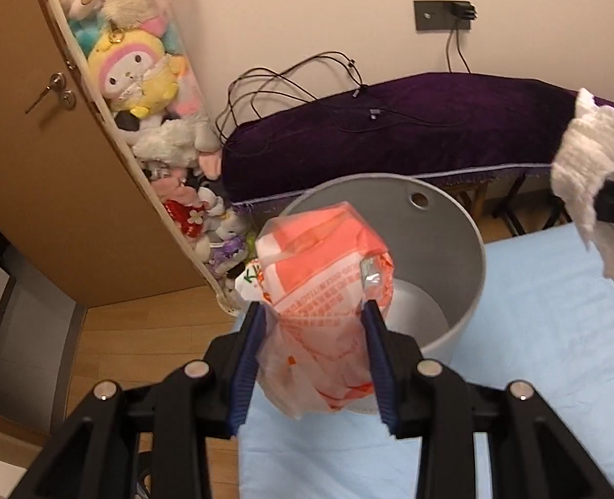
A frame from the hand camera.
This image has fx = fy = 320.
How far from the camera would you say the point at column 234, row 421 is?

approx. 2.8in

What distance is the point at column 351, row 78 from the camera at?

approx. 30.1in

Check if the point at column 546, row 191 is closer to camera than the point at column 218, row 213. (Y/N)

N

